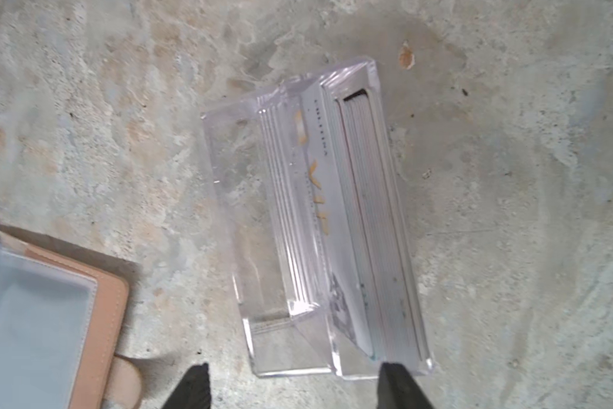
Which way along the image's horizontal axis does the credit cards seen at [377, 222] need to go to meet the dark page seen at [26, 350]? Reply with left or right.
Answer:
left
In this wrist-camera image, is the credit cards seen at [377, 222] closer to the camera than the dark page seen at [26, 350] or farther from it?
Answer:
closer
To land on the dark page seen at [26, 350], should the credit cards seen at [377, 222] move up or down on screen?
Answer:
down
